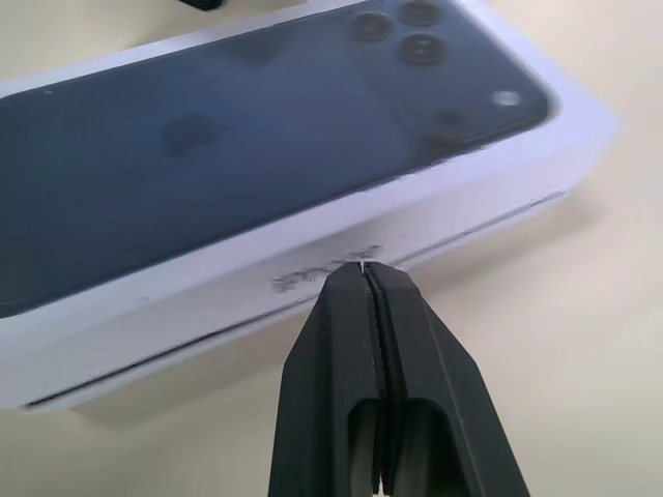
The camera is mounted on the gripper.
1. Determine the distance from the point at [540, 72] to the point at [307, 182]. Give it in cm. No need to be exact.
~8 cm
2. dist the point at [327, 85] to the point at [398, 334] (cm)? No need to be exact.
~8 cm
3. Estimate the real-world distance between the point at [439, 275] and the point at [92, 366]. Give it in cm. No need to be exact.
~10 cm
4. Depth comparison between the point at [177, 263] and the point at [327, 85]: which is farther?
The point at [327, 85]
